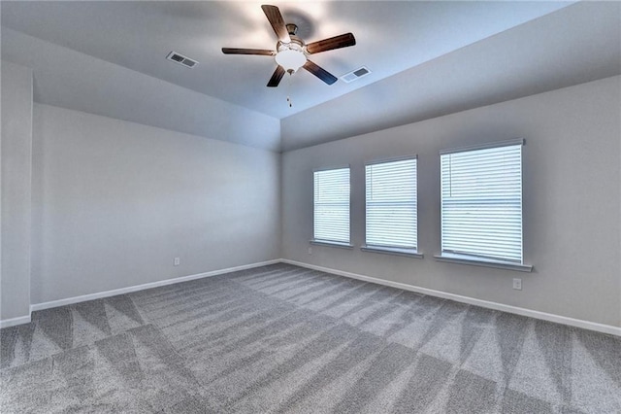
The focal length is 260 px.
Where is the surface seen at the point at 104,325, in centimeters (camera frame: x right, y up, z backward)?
(-232, -133, -294)

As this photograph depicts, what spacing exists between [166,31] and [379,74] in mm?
2520

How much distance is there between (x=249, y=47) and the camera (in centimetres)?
291

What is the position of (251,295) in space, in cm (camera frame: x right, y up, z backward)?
(-88, -133, -392)

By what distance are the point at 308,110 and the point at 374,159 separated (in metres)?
1.50

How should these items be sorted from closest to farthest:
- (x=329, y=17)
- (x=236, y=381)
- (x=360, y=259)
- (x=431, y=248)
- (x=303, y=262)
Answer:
(x=236, y=381) → (x=329, y=17) → (x=431, y=248) → (x=360, y=259) → (x=303, y=262)

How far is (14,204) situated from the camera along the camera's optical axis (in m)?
2.95

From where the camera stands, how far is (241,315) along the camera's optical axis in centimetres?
322

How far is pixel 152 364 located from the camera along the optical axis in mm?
2193

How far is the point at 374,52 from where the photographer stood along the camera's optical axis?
118 inches

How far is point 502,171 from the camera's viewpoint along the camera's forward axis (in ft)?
10.9

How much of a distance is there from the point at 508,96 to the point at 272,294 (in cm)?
410

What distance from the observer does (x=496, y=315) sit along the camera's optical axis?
3164 mm

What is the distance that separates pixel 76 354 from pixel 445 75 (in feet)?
15.8

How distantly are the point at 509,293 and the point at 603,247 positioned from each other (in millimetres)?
1013

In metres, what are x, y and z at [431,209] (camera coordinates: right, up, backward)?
(1.82, -0.04, -3.93)

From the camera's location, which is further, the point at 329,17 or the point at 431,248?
the point at 431,248

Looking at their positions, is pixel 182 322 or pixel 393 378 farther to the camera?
pixel 182 322

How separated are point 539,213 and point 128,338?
472 cm

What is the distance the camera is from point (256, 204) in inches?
231

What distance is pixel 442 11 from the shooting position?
2.34 m

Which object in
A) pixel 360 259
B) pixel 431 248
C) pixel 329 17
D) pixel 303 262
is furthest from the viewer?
pixel 303 262

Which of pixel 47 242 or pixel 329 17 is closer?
pixel 329 17
